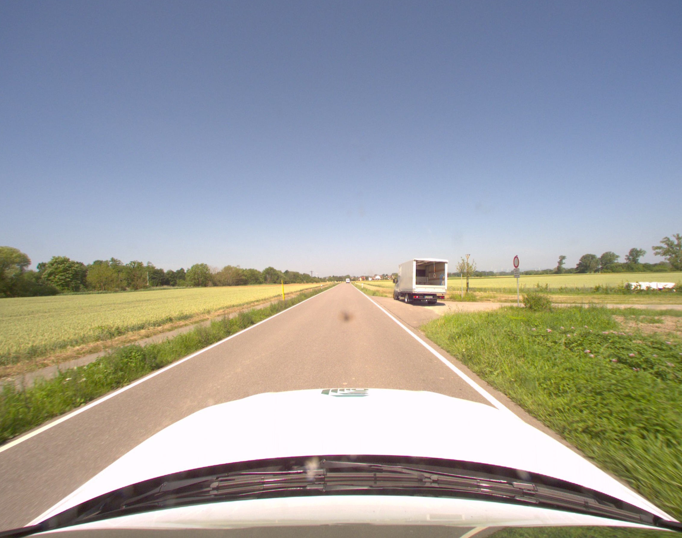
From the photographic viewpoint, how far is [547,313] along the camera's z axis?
11.1 m

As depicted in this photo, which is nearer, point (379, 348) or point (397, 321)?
point (379, 348)

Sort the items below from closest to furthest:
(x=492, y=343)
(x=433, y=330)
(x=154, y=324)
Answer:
(x=492, y=343)
(x=433, y=330)
(x=154, y=324)

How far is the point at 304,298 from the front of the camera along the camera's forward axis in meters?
26.4

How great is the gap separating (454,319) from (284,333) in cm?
519

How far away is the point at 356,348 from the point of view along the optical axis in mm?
6333

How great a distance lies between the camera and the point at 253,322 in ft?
37.7

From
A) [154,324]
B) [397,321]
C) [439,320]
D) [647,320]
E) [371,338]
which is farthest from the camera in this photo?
[154,324]

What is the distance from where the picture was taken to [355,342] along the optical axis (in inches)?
273

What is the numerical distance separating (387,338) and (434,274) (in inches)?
546

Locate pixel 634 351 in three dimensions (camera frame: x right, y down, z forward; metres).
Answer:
(5.23, 1.45, 5.12)

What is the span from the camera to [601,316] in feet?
34.8

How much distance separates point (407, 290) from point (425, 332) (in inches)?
444

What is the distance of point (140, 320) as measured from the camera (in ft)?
45.1

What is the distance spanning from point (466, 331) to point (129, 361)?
6.93 m

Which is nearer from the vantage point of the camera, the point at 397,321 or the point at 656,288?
the point at 397,321

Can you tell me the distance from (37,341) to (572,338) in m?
15.2

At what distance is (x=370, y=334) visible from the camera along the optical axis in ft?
26.2

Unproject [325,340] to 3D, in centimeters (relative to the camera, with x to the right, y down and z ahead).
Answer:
(-40, 179, 730)

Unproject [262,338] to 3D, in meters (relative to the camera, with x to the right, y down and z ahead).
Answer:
(-2.20, 1.93, 8.07)

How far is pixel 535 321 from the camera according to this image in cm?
998

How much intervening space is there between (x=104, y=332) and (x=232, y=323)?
5605 mm
